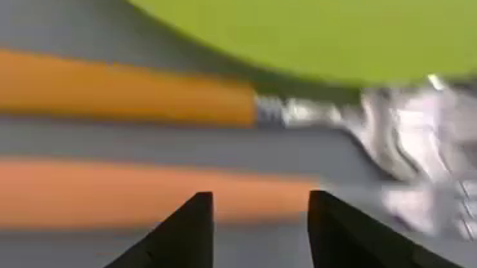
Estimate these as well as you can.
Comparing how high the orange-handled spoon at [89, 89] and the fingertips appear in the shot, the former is higher.
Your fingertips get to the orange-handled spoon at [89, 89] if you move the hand 1.9 in to the left, 1.0 in up and 1.1 in forward.
